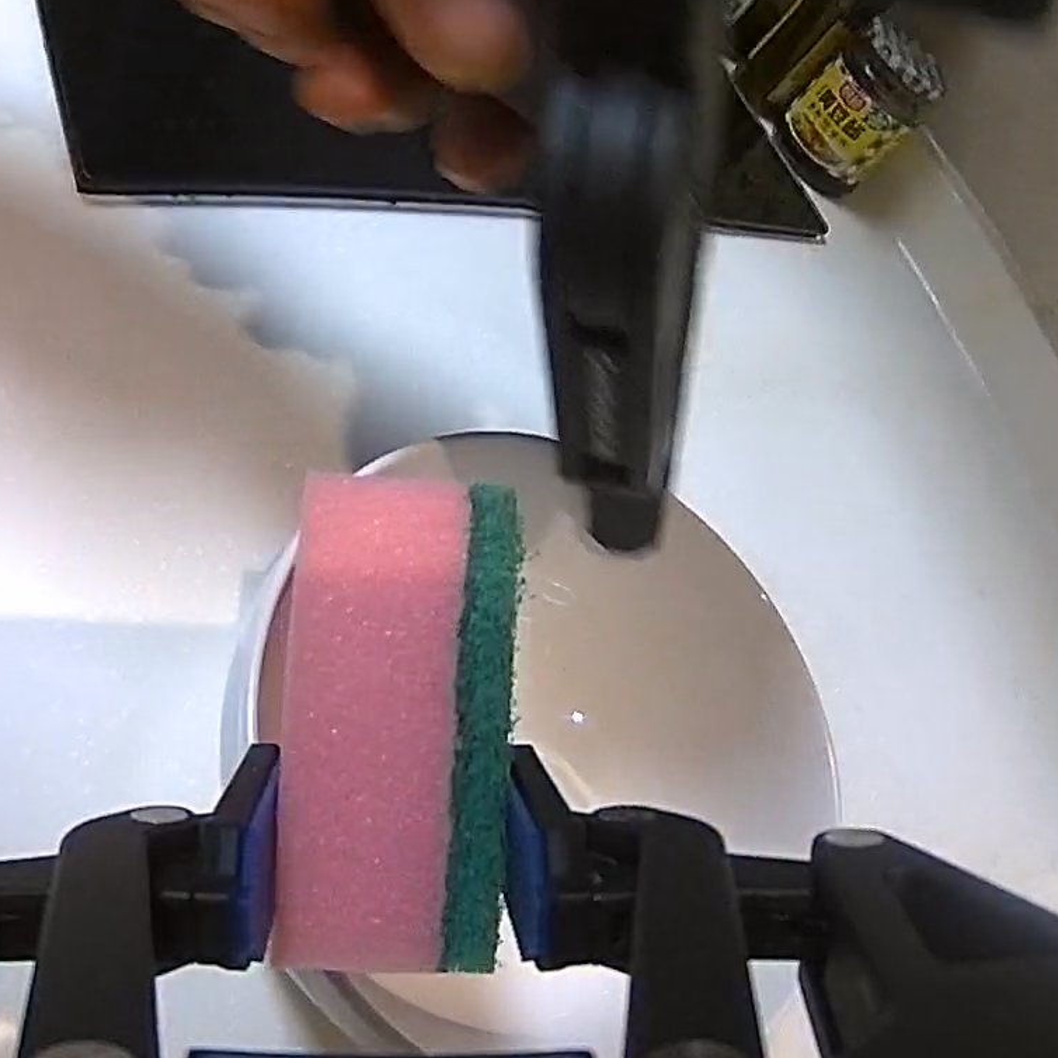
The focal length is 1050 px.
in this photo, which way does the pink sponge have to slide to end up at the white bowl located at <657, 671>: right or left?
Right
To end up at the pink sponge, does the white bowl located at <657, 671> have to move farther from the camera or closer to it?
Closer
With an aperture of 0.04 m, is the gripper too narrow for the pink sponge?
No
